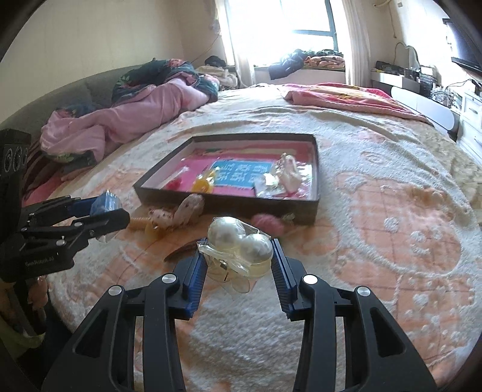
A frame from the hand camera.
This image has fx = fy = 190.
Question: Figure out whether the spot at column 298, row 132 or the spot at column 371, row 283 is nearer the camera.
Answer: Looks like the spot at column 371, row 283.

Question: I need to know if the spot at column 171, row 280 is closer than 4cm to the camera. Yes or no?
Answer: No

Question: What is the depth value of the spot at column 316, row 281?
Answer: Approximately 7.4cm.

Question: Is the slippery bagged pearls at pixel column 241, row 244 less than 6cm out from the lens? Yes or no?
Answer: No

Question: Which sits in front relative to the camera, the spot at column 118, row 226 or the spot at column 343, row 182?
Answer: The spot at column 118, row 226 is closest.

